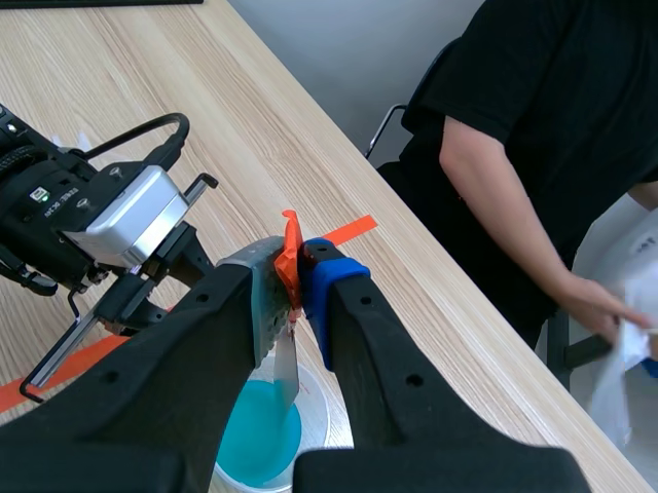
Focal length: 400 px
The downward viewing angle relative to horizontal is 54°.
